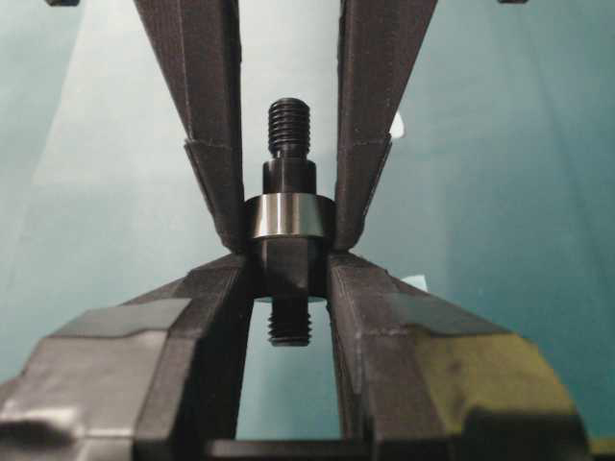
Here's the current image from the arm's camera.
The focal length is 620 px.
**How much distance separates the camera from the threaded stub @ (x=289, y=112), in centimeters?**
16.2

